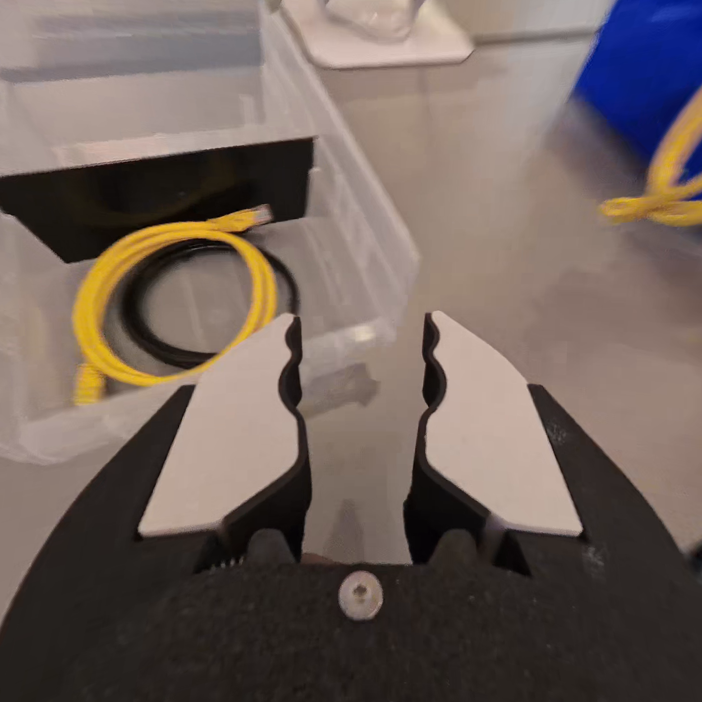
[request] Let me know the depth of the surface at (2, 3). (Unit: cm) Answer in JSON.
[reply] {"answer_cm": 24.1}
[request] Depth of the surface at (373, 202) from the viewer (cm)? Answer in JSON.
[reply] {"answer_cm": 20.5}
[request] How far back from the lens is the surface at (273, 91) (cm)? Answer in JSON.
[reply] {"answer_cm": 31.3}
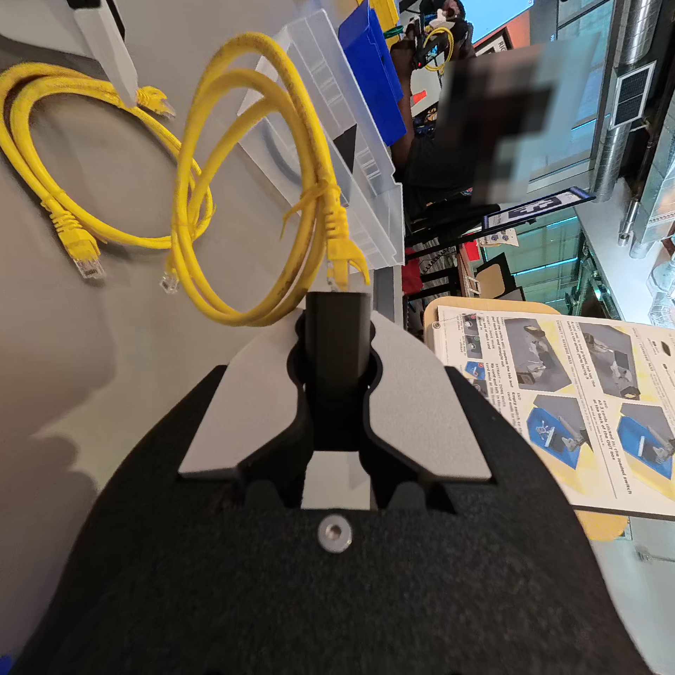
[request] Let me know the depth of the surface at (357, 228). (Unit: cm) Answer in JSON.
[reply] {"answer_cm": 41.8}
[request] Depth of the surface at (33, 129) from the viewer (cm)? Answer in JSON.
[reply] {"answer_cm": 17.5}
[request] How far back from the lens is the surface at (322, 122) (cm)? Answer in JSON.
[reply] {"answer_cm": 47.1}
